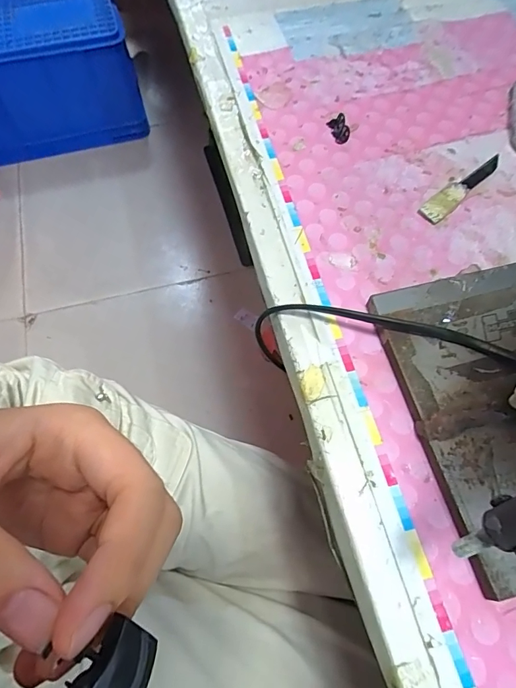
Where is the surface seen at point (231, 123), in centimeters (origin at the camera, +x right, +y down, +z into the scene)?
(-1.9, -15.9, 31.3)

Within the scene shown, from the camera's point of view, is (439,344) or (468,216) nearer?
(439,344)

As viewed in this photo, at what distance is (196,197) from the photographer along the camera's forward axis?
4.505ft

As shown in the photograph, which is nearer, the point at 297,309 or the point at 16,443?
the point at 16,443

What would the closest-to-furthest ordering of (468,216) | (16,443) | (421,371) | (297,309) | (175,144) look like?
(16,443)
(421,371)
(297,309)
(468,216)
(175,144)

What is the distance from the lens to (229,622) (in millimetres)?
398

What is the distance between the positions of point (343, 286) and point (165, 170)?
4.246ft

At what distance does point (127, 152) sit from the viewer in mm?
1373

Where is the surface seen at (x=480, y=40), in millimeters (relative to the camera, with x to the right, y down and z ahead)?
(189, -258, 368)

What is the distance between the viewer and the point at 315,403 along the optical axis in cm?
22.3

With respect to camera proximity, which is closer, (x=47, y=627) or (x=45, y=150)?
(x=47, y=627)

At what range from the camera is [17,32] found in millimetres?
1125

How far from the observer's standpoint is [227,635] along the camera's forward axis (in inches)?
15.26

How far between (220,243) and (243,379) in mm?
445

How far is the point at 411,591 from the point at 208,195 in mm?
1339

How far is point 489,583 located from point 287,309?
0.157 metres

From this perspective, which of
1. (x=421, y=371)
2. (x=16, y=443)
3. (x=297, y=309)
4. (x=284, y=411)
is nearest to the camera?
(x=16, y=443)

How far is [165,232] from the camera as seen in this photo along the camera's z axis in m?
1.248

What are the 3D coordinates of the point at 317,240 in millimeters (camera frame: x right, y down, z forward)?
(37, -64, 268)

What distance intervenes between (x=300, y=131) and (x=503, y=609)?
0.303 meters

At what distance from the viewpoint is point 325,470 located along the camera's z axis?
0.695ft

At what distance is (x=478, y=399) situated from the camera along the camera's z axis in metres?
0.214

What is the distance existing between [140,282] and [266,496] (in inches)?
33.99
